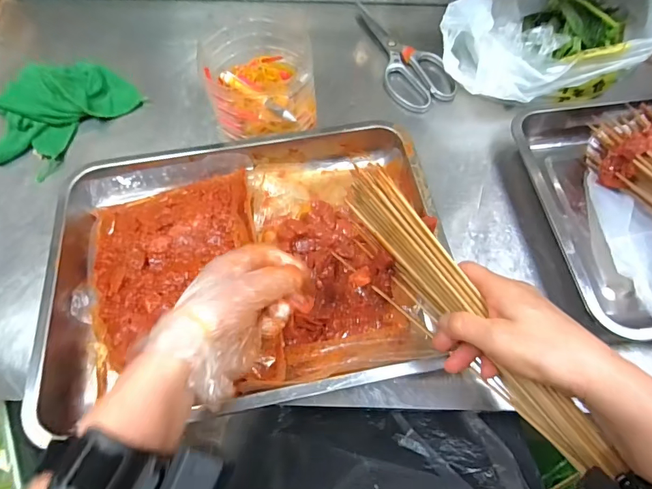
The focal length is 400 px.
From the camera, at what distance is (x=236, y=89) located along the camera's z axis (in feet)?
1.715

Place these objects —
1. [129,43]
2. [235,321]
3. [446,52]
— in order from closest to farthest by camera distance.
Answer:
[235,321] < [446,52] < [129,43]

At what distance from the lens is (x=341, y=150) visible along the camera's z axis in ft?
1.633

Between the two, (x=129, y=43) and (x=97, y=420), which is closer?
(x=97, y=420)

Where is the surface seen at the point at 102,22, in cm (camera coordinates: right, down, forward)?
(-36.3, -36.2, 67.2)

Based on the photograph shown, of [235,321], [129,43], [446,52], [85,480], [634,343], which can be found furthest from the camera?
[129,43]

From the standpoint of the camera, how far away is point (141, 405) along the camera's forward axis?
0.839 ft

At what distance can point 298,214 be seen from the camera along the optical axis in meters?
0.480

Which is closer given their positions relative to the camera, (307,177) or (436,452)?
(436,452)

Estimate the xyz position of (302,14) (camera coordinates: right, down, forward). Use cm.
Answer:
(-3.9, -38.9, 66.9)

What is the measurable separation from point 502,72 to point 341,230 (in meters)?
0.285

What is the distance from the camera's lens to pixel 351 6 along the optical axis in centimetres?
65.5

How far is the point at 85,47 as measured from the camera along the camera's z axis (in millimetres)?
646

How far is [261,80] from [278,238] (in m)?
0.229

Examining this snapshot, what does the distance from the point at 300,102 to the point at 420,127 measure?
9.04 inches

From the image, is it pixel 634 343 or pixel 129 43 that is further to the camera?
pixel 129 43

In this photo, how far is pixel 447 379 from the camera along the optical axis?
0.396 metres

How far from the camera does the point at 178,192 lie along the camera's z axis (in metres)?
0.469

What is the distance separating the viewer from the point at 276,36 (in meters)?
0.679

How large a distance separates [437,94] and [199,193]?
35.5 cm

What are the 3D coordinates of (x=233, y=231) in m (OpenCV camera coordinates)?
(-0.098, -0.015, 0.444)

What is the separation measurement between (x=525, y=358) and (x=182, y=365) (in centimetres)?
21.5

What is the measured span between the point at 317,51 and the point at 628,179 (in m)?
0.518
